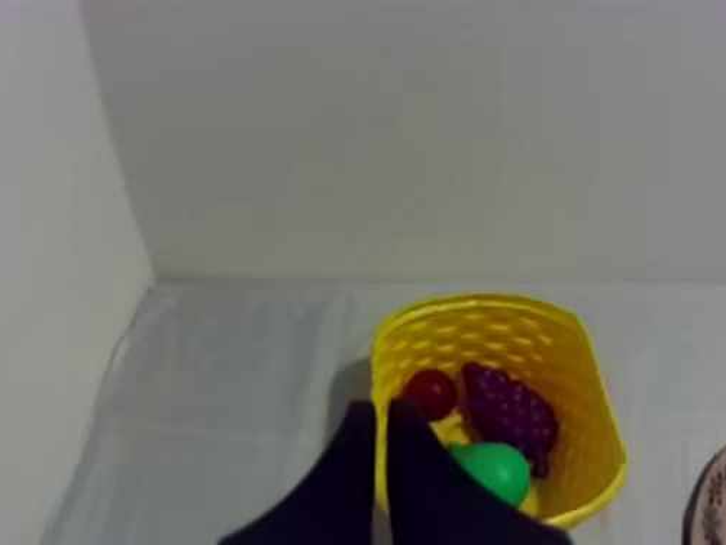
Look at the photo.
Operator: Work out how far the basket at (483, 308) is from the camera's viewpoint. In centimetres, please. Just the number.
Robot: 52.3
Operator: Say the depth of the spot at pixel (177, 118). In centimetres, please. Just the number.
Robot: 60.5
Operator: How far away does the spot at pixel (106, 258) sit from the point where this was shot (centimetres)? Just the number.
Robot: 61.0
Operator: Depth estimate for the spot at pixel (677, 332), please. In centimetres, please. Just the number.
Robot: 59.4
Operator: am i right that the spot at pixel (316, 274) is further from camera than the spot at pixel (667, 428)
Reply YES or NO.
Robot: YES
